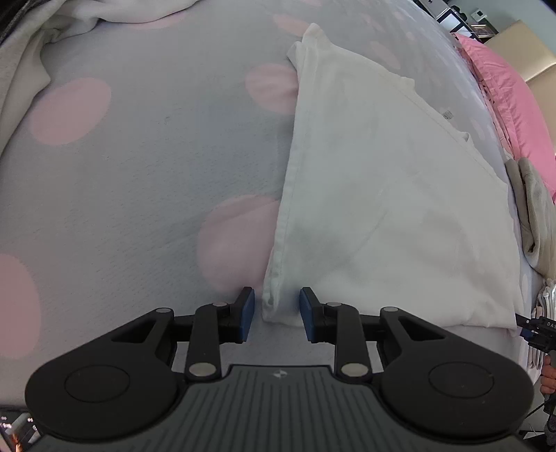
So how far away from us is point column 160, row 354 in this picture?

From the viewpoint of this photo, point column 160, row 354 is 7 centimetres away.

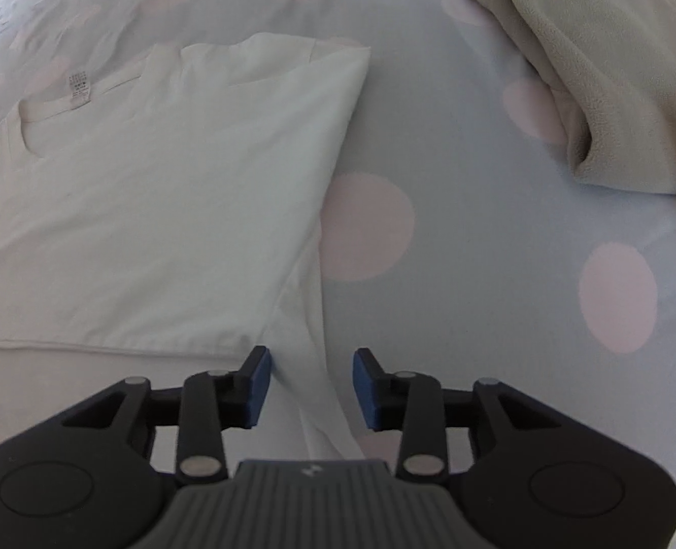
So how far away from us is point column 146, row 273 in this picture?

From the viewpoint of this photo, point column 146, row 273 is 21 centimetres away.

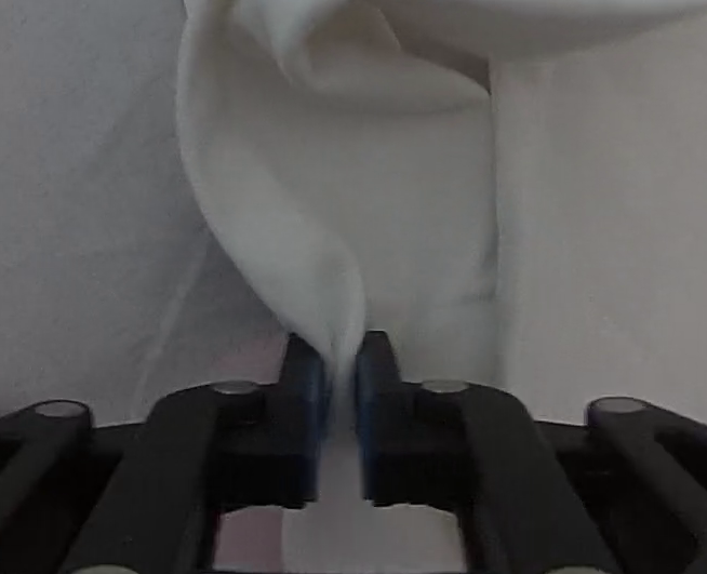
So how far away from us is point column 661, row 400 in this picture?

From the viewpoint of this photo, point column 661, row 400 is 19 centimetres away.

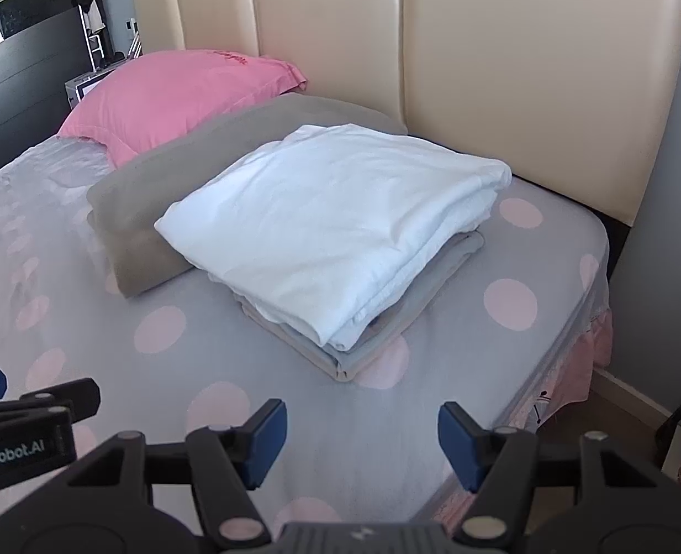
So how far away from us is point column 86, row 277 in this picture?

From the viewpoint of this photo, point column 86, row 277 is 57 centimetres away.

